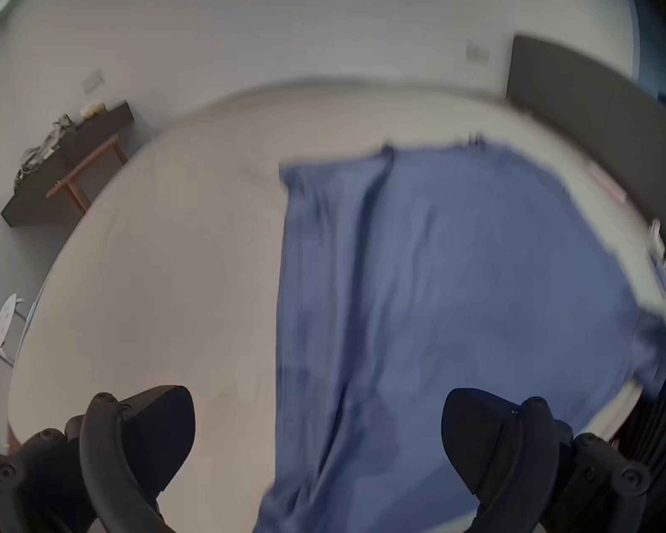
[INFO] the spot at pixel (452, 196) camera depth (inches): 13.6
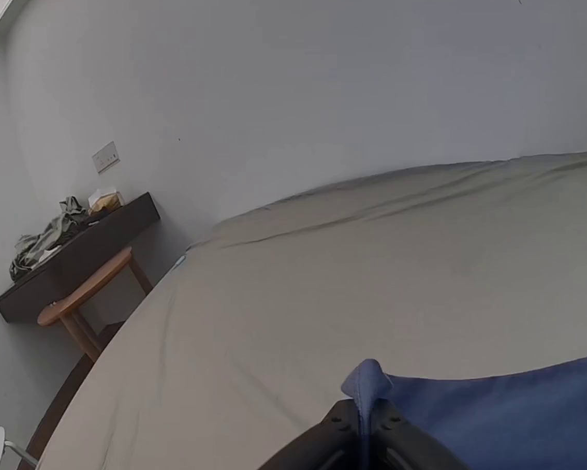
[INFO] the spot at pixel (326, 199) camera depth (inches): 39.1
